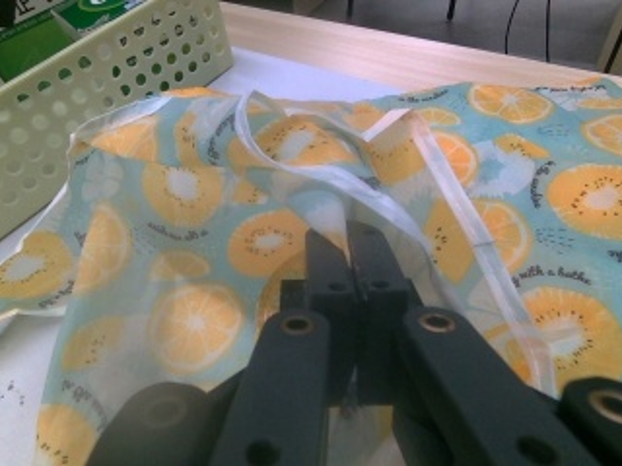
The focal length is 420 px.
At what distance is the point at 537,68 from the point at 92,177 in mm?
325

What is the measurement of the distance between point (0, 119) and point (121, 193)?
0.350 ft

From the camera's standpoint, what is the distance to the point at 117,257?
0.683ft

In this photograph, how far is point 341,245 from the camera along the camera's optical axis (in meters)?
0.10

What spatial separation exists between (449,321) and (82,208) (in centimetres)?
20.6

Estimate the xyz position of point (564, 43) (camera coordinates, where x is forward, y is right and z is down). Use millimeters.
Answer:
(1407, 840, -628)

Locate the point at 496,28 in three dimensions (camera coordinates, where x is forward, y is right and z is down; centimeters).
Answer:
(154.0, 67.4, -74.5)

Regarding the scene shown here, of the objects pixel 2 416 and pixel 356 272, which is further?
pixel 2 416

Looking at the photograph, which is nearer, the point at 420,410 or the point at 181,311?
the point at 420,410

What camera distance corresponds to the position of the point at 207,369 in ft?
0.63

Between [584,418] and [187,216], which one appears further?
[187,216]

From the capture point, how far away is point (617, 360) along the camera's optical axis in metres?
0.17

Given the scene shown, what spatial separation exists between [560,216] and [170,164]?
0.19 metres

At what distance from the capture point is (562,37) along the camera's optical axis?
4.686 ft

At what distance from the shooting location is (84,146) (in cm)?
19.5

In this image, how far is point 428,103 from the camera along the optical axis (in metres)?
0.28

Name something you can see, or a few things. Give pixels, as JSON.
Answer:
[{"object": "white strap", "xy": [436, 164]}]

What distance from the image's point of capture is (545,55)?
54.66 inches
